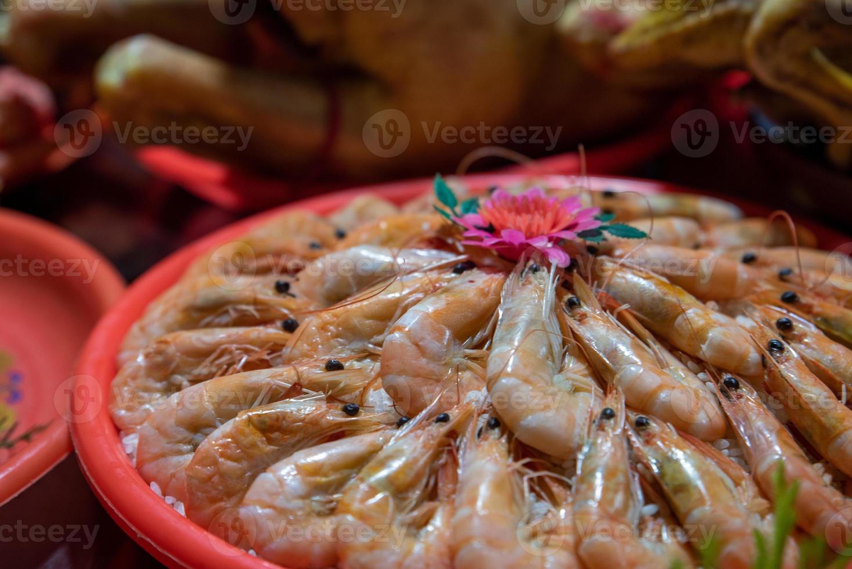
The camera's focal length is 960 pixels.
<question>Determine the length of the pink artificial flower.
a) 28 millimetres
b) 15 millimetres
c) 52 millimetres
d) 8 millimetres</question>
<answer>c</answer>
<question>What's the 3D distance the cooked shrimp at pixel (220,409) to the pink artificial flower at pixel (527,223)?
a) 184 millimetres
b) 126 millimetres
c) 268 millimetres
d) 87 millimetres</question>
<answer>b</answer>
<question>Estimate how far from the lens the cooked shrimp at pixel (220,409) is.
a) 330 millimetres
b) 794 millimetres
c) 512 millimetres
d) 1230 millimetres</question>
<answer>a</answer>
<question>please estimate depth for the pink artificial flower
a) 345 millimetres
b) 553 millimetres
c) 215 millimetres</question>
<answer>a</answer>
